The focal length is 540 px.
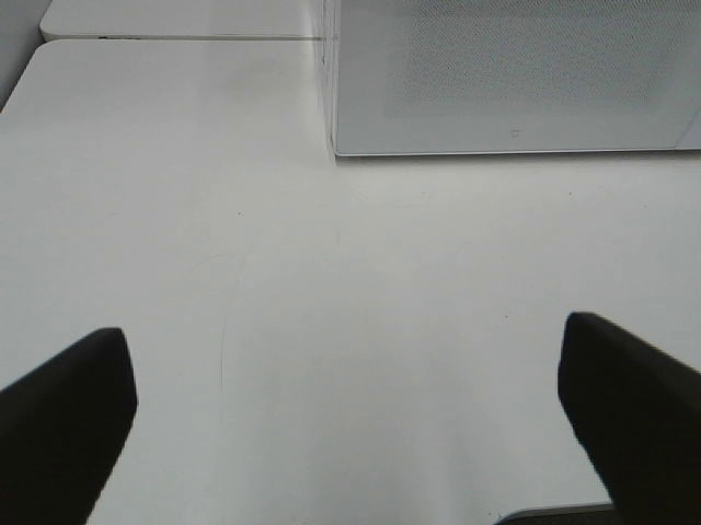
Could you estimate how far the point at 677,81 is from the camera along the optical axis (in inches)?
19.44

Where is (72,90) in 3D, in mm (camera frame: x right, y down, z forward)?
(-305, -165, 605)

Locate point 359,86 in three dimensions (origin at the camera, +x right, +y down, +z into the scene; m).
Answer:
(0.010, -0.132, 0.468)

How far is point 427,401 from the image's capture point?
383mm

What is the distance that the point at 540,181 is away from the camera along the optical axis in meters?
0.540

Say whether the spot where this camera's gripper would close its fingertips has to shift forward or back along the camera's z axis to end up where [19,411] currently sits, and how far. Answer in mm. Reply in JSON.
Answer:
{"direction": "back", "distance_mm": 36}

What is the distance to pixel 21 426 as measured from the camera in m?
0.083

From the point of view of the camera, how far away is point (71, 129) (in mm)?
560

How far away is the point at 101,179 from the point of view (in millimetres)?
514

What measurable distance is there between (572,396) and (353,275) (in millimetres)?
338

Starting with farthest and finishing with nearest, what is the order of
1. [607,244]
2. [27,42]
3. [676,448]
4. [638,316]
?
1. [27,42]
2. [607,244]
3. [638,316]
4. [676,448]

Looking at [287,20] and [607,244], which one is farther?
[287,20]

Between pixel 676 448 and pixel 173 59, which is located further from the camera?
pixel 173 59

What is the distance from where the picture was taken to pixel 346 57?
0.450 m

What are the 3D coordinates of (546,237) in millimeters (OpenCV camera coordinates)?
(178, -1, 490)

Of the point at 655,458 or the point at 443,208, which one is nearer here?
the point at 655,458

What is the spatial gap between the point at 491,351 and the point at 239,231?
0.771ft

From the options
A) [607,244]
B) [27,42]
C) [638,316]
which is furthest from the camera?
[27,42]

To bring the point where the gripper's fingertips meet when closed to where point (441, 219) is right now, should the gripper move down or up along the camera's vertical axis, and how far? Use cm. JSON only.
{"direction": "up", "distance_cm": 5.0}

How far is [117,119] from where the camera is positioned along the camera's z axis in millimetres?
575

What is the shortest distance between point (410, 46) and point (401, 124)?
7.7cm

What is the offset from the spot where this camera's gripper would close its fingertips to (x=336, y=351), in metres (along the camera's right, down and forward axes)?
(-0.009, 0.053, 0.284)

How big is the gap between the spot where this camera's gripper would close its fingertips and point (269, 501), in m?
0.255

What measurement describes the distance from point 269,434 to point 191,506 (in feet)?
0.204

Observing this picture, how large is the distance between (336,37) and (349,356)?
0.845 feet

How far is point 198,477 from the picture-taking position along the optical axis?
0.342 meters

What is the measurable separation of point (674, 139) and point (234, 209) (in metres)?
0.438
